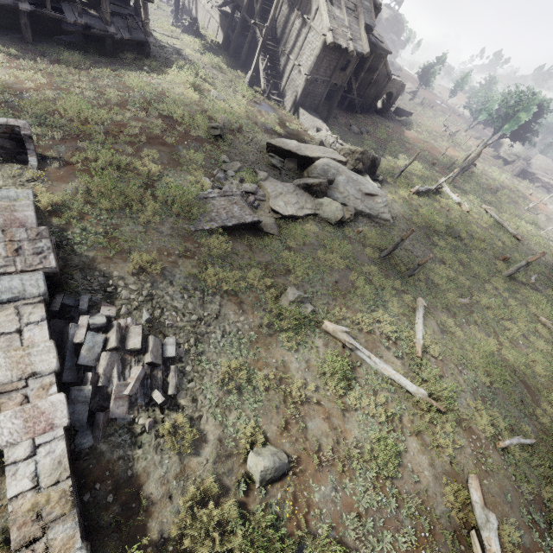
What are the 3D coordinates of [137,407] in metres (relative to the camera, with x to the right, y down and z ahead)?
(-3.11, 2.93, 6.20)

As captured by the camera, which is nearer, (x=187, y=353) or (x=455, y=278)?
(x=187, y=353)

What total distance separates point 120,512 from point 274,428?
370 centimetres

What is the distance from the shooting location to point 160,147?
13023 mm

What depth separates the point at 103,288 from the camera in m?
7.45

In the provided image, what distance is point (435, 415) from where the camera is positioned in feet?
30.4

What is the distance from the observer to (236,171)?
1465 centimetres

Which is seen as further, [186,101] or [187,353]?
[186,101]

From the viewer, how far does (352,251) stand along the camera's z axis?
14.9 metres

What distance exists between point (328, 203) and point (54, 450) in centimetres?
1484

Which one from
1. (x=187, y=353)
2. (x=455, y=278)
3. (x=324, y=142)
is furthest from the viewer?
(x=324, y=142)

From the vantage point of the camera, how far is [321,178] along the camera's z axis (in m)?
16.8

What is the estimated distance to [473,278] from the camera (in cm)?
1956

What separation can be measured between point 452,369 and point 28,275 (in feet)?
46.4

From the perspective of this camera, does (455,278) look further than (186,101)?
Yes

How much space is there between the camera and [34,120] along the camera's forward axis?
11383 mm

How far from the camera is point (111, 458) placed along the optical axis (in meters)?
5.47

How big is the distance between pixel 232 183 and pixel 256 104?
557 inches

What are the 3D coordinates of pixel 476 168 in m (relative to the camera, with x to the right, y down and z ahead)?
(31.81, -17.11, 43.97)

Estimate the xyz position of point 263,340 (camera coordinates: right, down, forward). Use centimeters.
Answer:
(-45, 212, 922)

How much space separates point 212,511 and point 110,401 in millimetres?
3154

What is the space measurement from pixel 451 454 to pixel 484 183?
4433 centimetres

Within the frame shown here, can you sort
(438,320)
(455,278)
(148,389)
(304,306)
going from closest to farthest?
(148,389) < (304,306) < (438,320) < (455,278)
